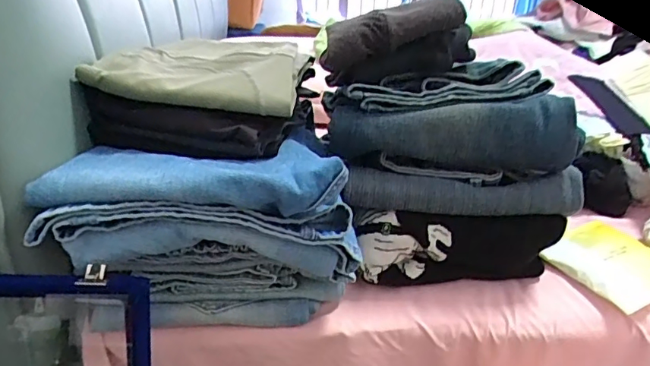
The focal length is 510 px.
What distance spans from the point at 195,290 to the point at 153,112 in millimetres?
180

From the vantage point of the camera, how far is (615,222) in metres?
0.706

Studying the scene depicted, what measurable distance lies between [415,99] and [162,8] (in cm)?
85.9

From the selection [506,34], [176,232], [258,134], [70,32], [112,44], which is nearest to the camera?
[176,232]

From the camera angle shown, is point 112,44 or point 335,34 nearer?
point 335,34

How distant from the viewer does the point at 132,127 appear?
1.665ft

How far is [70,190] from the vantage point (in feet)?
1.342

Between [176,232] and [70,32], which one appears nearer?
[176,232]

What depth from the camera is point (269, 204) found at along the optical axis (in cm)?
41.9

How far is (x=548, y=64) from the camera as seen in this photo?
1.210m

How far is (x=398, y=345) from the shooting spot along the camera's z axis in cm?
52.9

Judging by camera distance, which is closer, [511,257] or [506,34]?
[511,257]

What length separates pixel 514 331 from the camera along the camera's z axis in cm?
53.8

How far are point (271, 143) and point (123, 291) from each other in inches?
7.41

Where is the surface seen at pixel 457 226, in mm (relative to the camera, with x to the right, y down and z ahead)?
(140, 46, 539)

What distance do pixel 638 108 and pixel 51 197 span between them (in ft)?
2.829

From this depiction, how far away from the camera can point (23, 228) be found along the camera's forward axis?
1.399 feet

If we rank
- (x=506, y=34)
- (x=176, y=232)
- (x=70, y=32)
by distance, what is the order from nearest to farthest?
(x=176, y=232), (x=70, y=32), (x=506, y=34)

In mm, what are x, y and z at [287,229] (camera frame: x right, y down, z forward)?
(-32, 40, 435)

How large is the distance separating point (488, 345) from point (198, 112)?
383 millimetres

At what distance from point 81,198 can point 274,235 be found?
158 mm

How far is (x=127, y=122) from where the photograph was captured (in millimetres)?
506

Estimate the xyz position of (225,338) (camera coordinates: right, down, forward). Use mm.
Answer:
(-99, 155, 508)
